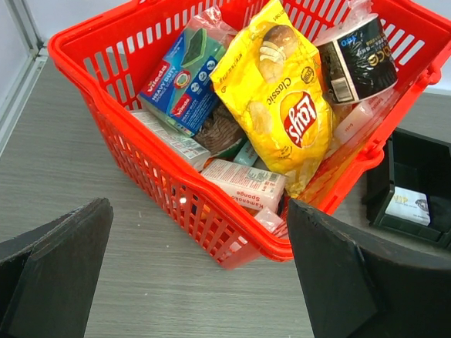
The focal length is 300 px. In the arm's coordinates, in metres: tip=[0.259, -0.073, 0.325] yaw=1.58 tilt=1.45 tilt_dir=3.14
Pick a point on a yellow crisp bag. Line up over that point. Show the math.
Yellow crisp bag: at (264, 78)
Spot straight below the gripper: (174, 308)
Offset right in the image: about 0.100 m
Offset up in the image: about 0.254 m
Image right, in the arm's axes = (cos(yaw), sin(yaw)) = (cos(1.58), sin(1.58)) = (-0.009, 1.000)
Image up, in the arm's axes = (-sin(yaw), cos(yaw)) = (-1.000, -0.009)
Move = offset right * image right + offset up * image up = 0.100 * (-0.009, 1.000) + 0.254 * (-1.000, -0.009) = (-0.255, 0.098) m
New position = tip + move = (0.259, -0.073) + (-0.255, 0.098) = (0.004, 0.025) m
Distance to move = sqrt((-0.255)^2 + 0.098^2) = 0.273 m
Lined up already (within 0.02 m)? 0.273 >= 0.02, so no
